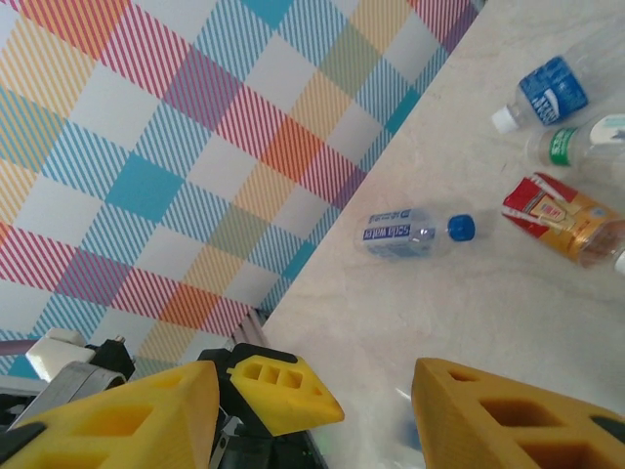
which is nearer, point <86, 314> or the red-labelled bottle near <562, 215>
the red-labelled bottle near <562, 215>
If I'm looking through this camera, how far away is point <58, 197>?
around 55 centimetres
Is point <151, 147> nearer the camera than point <36, 65>, or is it the reverse?
point <36, 65>
